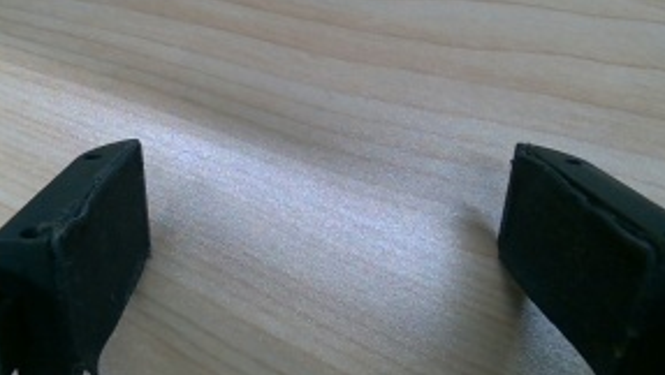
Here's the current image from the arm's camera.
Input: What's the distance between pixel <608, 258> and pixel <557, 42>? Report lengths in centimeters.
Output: Approximately 8 centimeters.
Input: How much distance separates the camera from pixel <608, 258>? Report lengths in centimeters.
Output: Depth: 7 centimeters.
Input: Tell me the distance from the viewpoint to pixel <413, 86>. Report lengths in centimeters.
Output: Estimated at 12 centimeters.
